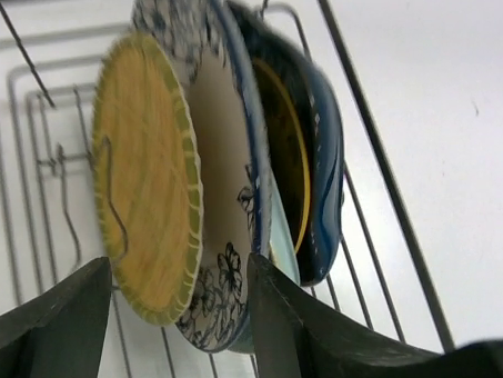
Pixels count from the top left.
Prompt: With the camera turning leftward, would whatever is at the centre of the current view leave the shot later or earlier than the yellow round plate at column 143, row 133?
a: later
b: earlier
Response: b

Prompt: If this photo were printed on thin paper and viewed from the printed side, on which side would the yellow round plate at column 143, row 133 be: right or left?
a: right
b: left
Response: b

